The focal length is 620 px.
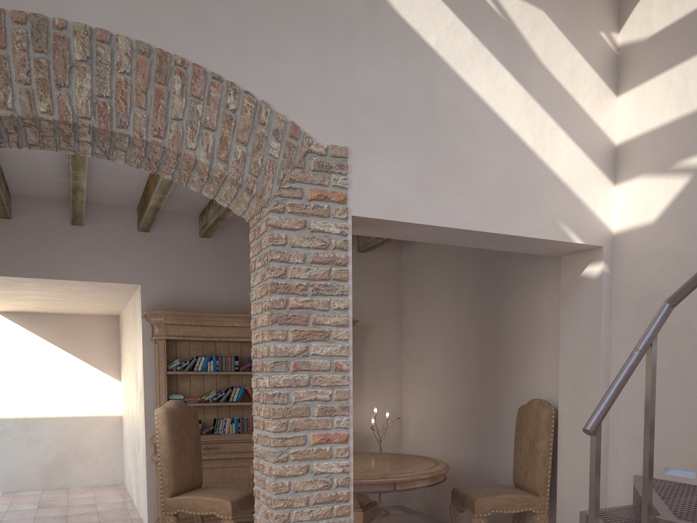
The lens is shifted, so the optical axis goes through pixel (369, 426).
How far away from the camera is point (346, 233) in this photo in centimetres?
322

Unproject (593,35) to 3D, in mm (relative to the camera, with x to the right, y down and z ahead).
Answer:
(1400, -2443, 3859)

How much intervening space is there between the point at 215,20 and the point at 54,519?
4.95 meters

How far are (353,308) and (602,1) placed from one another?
11.0ft

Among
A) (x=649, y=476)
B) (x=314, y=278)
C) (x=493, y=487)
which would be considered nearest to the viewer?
(x=649, y=476)

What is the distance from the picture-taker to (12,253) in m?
5.08

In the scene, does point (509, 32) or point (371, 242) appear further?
point (371, 242)

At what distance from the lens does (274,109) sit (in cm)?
303

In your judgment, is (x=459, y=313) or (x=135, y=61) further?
(x=459, y=313)

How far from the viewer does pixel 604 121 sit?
12.9 feet

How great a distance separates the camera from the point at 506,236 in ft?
12.2

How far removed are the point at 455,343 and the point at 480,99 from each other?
248 centimetres

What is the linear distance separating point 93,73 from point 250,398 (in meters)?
3.43

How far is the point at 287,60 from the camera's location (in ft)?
9.98

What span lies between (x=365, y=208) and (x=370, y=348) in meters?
3.28

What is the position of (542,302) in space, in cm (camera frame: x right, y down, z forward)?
(131, -94, 467)

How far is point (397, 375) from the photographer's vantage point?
6704 mm

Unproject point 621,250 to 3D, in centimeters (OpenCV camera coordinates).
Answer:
(163, -113, 399)

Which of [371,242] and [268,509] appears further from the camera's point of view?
[371,242]

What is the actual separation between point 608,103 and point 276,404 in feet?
9.59

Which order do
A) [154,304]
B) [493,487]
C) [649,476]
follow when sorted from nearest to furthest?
[649,476] → [493,487] → [154,304]

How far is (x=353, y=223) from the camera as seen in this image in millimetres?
3395

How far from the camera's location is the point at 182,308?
5689 mm
